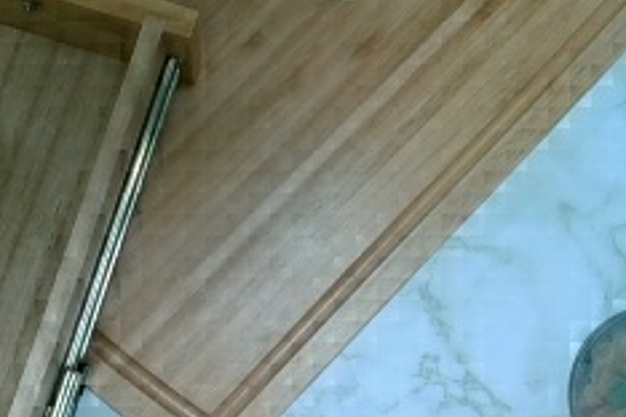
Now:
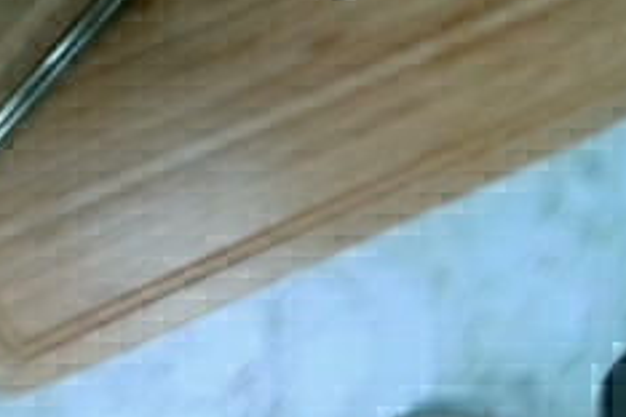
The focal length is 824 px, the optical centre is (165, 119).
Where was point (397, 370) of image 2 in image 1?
[562, 309]
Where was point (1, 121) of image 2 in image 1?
[117, 230]
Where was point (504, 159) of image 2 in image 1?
[575, 78]
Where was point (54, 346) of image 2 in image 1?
[242, 409]
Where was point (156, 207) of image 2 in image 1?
[279, 248]
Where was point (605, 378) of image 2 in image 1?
out of view
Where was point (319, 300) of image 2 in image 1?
[462, 274]
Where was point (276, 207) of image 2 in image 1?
[387, 205]
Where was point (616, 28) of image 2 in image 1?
out of view
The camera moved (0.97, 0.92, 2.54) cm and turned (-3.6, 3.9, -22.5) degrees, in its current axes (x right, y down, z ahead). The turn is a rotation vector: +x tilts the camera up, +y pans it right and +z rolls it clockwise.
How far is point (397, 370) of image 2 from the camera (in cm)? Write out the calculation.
Match in image 1: (562, 309)
Lens distortion: small
With the camera's turn undone = (562, 309) rotated by (3.6, -3.9, 22.5) degrees = (403, 372)
Shift in x = 403 - 397 = 6 px, too small to triangulate
Depth by eye: about 38.7 cm
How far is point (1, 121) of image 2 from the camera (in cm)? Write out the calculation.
Match in image 1: (117, 230)
Lens distortion: small
With the camera's turn undone = (117, 230) rotated by (3.6, -3.9, 22.5) degrees = (33, 142)
Shift in x = 33 - 1 = 32 px
Pixels from centre = 33 - 165 = -132 px
Depth = (focal length * move right - pixels from centre * move ahead) / shift = (824 * 0.97 - (-132) * 2.54) / 32 = (799.28 - (-335.28)) / 32 = 1134.56 / 32 = 35.5 cm
